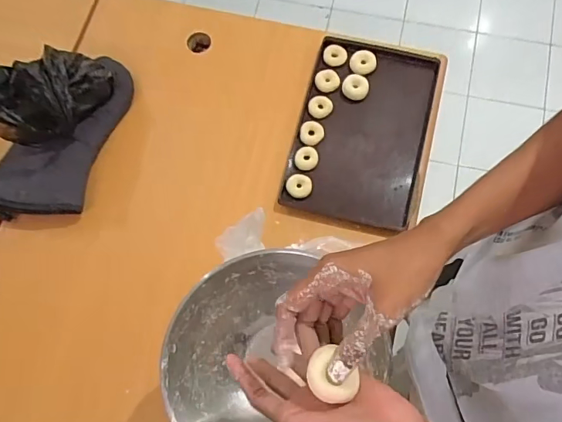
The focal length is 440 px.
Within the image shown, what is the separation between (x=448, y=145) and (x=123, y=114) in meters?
1.13

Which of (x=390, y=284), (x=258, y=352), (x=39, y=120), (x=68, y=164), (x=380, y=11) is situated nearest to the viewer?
(x=390, y=284)

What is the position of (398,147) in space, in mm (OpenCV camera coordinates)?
(235, -123, 867)

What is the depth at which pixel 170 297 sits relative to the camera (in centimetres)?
92.1

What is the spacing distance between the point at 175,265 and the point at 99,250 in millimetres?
136

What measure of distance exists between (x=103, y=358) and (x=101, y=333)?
4.7 cm

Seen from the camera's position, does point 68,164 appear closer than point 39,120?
No

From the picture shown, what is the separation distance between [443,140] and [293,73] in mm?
827

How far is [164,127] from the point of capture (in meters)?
0.93

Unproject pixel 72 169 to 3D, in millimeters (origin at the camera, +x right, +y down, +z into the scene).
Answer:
(-366, -67, 882)

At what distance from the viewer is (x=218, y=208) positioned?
0.95 meters

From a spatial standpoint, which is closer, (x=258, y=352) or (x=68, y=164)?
(x=258, y=352)

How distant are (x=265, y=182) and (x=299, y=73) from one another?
235 mm

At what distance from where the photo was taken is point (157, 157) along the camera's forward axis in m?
0.92

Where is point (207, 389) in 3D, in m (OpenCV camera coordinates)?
(-0.093, 0.231, 0.566)

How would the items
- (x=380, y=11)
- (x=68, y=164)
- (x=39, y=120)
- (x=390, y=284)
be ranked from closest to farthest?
(x=390, y=284), (x=39, y=120), (x=68, y=164), (x=380, y=11)

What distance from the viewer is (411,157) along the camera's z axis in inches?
33.59

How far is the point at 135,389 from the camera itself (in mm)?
875

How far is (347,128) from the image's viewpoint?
34.70 inches

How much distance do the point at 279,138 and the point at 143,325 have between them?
0.47m

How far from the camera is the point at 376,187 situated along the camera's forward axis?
840 mm

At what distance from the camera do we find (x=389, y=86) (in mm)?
899
